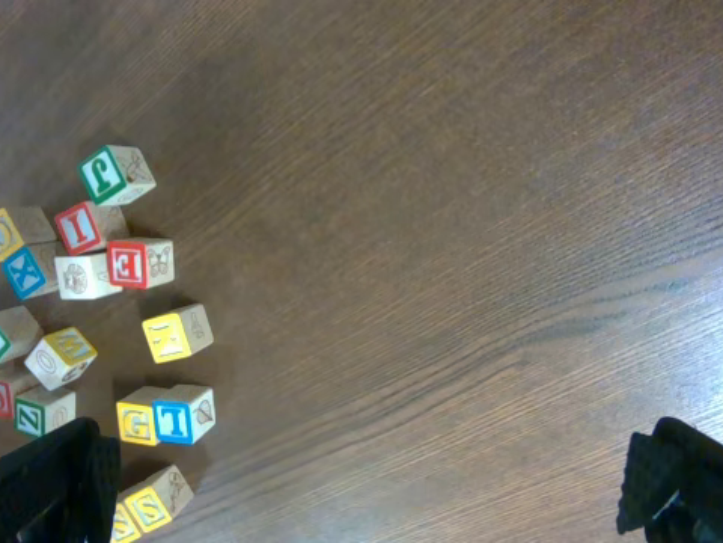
Q: Hey, how would you shift the blue-faced cube @ (186, 414) so it ends up where the red-faced cube @ (137, 255) is? Use the camera's left/right, up/down and forward/back.
A: 3 cm left; 11 cm up; 1 cm back
Q: Where is the red-faced cube @ (137, 255) vertically in the frame compared to the green-faced cube @ (115, 172), up or down?
A: Down
Q: Suppose the gripper slides to the right. Is it moving toward the green-faced cube @ (115, 172)? Write 1 for yes and 0 for no.
A: 0
Q: Hey, if I nudge the gripper 10 cm forward, are the fingertips going to end up past the green-faced cube @ (115, 172)? Write 1 for yes and 0 for no.
A: 0
